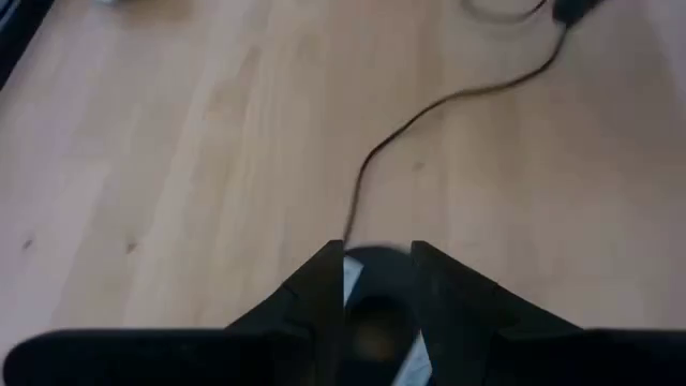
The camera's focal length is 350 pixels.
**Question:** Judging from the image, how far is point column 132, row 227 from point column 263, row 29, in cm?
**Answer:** Best guess: 16.8 centimetres.

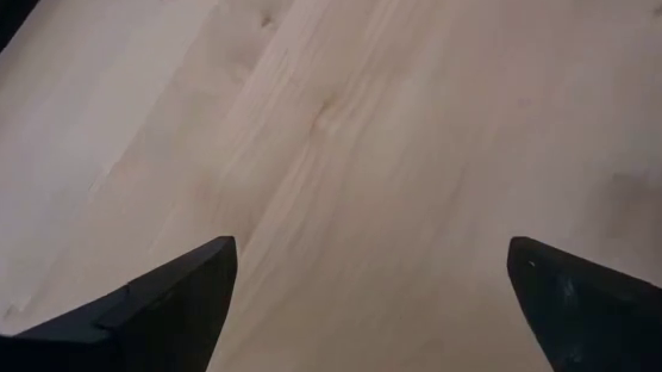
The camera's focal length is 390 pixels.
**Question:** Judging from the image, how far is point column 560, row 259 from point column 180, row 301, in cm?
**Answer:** Best guess: 8.4 centimetres.

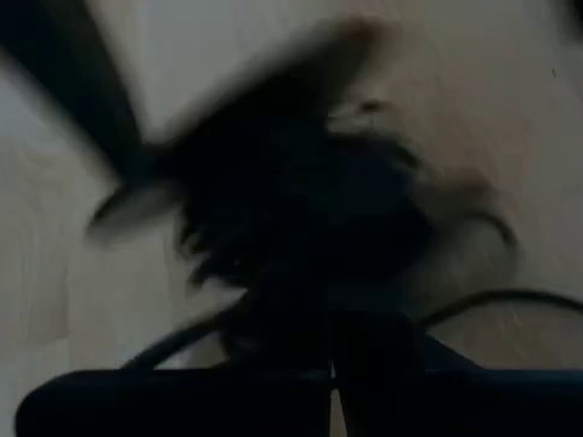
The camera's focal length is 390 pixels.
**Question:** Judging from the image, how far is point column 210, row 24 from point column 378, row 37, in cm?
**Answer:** Best guess: 6.7 centimetres.

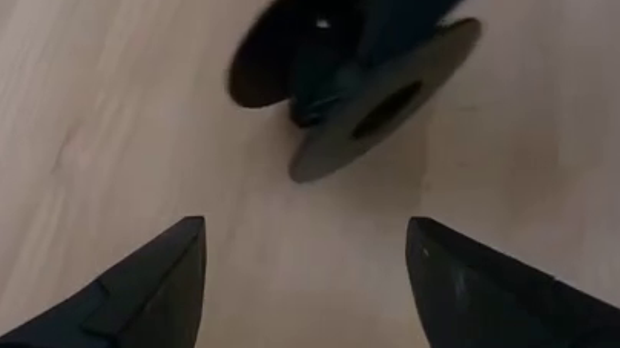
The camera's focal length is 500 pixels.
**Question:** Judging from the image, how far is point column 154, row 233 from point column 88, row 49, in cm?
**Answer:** Best guess: 7.9 centimetres.

